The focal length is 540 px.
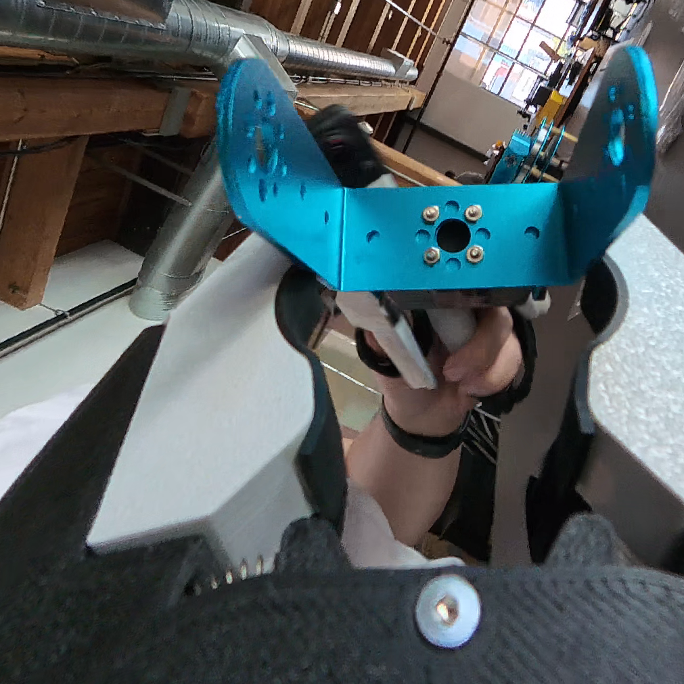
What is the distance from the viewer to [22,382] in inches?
123.13

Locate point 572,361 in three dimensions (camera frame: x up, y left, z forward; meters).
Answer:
(-0.011, -0.165, 0.372)

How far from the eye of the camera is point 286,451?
0.249ft

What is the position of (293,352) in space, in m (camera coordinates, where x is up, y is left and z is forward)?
(0.000, 0.006, 0.088)

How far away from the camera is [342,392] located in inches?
167.23

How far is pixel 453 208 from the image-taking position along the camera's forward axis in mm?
122

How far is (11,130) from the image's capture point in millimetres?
2317

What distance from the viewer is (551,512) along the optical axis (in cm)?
29.5

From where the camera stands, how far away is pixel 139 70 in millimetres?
2947

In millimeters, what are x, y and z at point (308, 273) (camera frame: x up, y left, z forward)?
(15, 5, 112)

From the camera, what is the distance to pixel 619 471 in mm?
67

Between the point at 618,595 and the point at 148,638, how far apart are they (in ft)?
0.140

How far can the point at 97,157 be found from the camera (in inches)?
141.34
